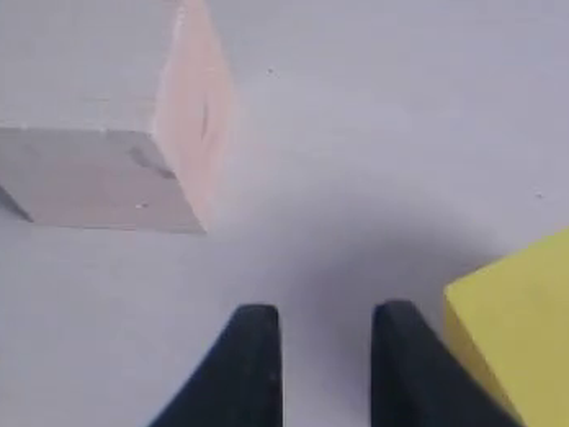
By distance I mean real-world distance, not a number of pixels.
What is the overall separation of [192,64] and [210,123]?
1.35 inches

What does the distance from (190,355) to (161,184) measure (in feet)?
0.231

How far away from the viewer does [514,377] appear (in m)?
0.246

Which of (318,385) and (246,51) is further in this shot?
(246,51)

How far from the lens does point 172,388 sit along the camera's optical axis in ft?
1.078

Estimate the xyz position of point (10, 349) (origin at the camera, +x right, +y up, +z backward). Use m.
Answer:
(-0.113, -0.055, -0.348)

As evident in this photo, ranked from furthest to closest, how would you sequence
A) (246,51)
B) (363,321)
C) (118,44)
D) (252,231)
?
(246,51), (252,231), (363,321), (118,44)

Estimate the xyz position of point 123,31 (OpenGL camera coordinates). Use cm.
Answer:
(-6.2, 7.0, -30.8)

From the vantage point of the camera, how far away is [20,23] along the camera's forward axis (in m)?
0.319

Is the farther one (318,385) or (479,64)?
(479,64)

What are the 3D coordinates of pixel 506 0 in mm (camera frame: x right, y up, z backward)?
(111, 106, -393)

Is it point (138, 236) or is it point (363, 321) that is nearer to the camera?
point (363, 321)

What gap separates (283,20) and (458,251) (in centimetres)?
15.6

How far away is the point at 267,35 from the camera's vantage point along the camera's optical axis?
407 mm

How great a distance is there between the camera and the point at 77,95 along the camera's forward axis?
29.8 cm

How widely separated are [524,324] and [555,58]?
16.9cm

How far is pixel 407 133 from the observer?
14.38 inches

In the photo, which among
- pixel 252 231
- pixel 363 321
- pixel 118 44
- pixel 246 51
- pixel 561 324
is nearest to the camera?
pixel 561 324

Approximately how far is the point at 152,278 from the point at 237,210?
0.153 feet

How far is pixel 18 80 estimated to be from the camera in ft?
1.003

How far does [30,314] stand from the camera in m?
0.353

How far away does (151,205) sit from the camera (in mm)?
339

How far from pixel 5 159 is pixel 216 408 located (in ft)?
0.837
